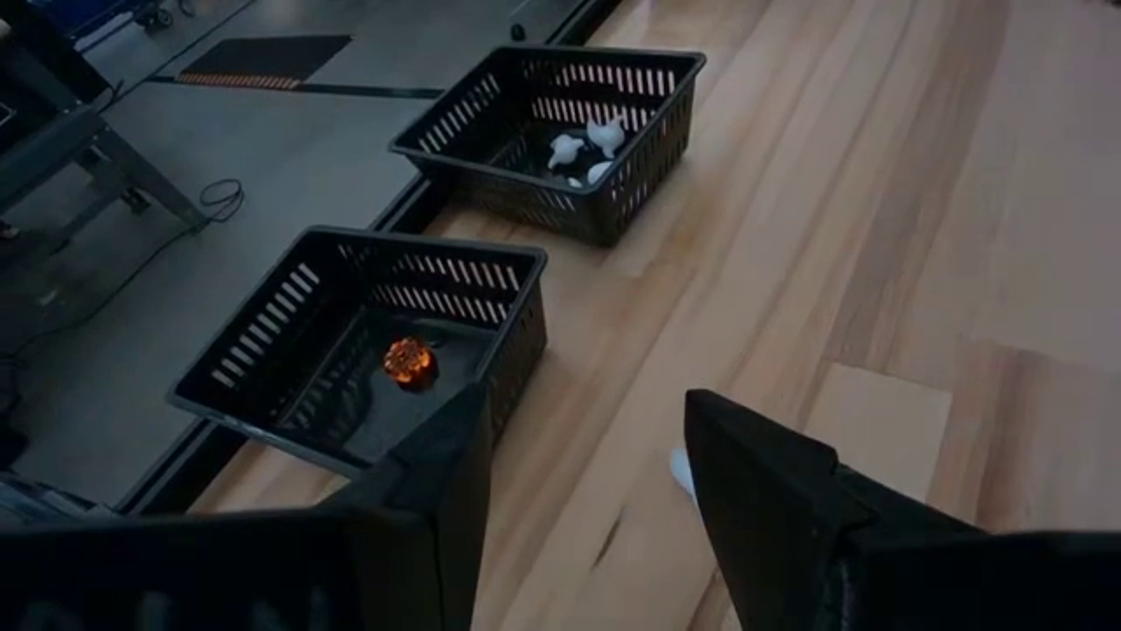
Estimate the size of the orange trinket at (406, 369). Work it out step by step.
True size: about 2.4 cm
Edge pixels: (394, 382), (428, 347)
Apparent size = sqrt((428 - 394)^2 + (382 - 347)^2) = 49 px
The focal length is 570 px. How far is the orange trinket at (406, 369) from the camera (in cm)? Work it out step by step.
Distance = focal length * true size / apparent size = 570 * 2.4 / 49 = 27.9 cm
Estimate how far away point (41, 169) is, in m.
1.887
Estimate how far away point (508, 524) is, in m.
0.225
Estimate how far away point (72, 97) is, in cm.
196.8
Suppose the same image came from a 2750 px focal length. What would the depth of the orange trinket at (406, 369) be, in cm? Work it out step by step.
Distance = focal length * true size / apparent size = 2750 * 2.4 / 49 = 134.7 cm
